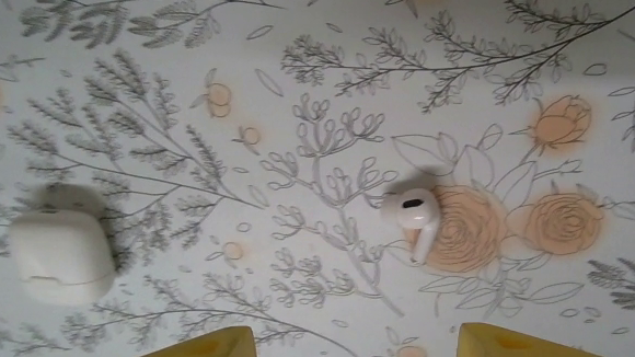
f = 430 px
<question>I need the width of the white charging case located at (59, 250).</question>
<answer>around 4.2 cm</answer>
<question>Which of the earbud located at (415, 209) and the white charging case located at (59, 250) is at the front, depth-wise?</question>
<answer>the earbud</answer>
